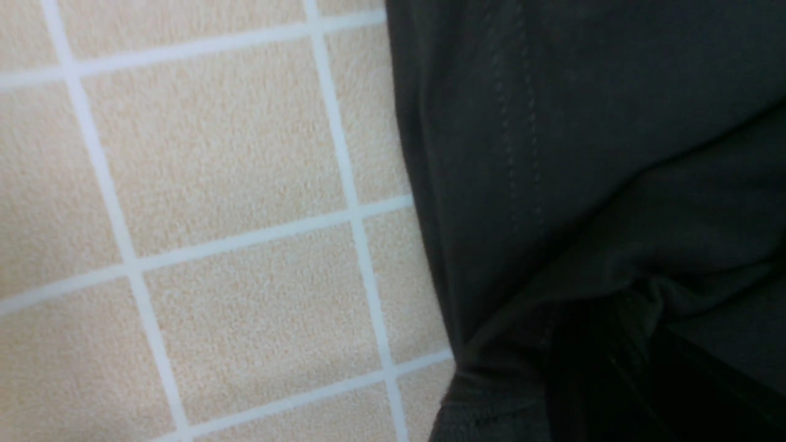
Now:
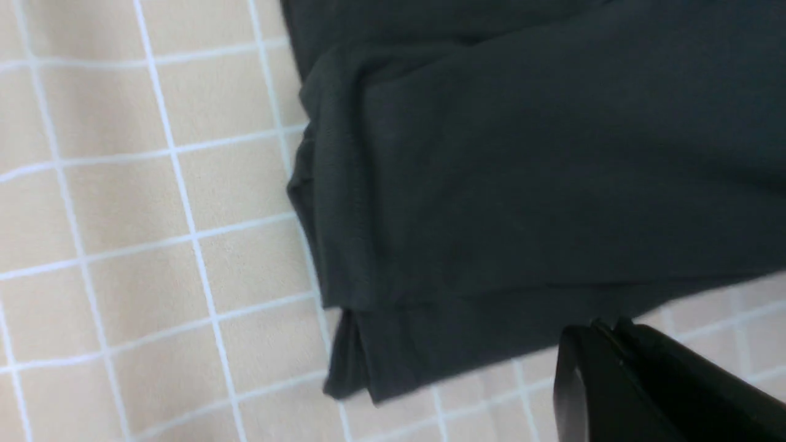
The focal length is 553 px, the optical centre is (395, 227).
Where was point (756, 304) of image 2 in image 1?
out of view
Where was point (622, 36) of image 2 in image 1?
out of view
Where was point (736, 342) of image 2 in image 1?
out of view
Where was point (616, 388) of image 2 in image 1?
on the gripper
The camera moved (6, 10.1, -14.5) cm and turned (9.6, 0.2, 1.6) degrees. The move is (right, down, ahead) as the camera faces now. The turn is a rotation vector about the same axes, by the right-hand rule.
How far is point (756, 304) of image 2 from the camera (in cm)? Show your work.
Match in image 1: out of view, so can't triangulate
Depth: about 33.7 cm
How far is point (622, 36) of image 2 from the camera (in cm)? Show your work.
Match in image 1: out of view, so can't triangulate
Depth: about 27.9 cm
